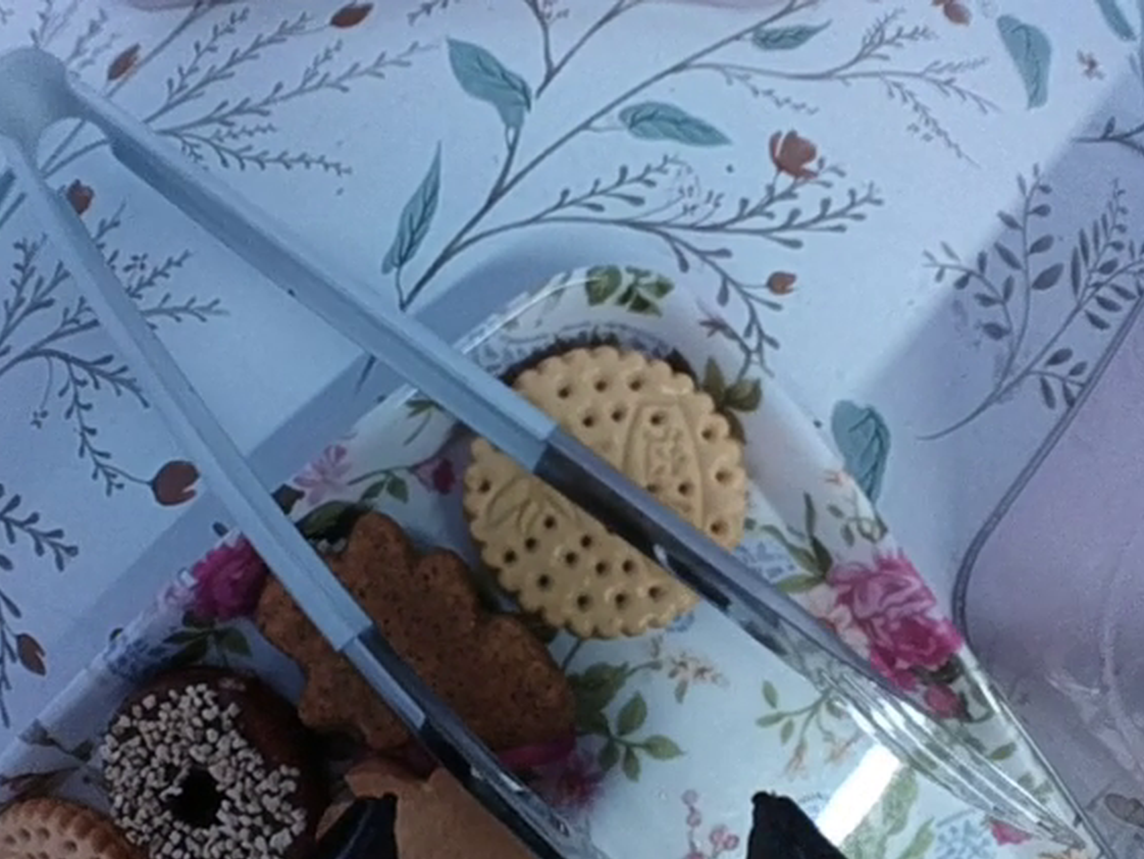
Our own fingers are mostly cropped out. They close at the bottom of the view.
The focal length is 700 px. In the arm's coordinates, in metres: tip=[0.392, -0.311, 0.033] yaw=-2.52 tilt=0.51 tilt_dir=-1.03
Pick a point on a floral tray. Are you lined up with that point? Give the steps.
Floral tray: at (692, 723)
Spot straight below the gripper: (567, 773)
Offset right in the image ~ 0.023 m
Offset up in the image ~ 0.010 m
Image right, in the arm's axes = (cos(yaw), sin(yaw)) = (cos(-2.52), sin(-2.52)) = (-0.813, -0.582)
Image up, in the arm's axes = (-sin(yaw), cos(yaw)) = (0.582, -0.813)
Move = offset right * image right + offset up * image up = 0.023 * (-0.813, -0.582) + 0.010 * (0.582, -0.813) = (-0.013, -0.022) m
New position = tip + move = (0.392, -0.311) + (-0.013, -0.022) = (0.379, -0.333) m
Distance to move = sqrt((-0.013)**2 + (-0.022)**2) = 0.026 m
Lined up (within 0.02 m)? 0.026 >= 0.02, so no
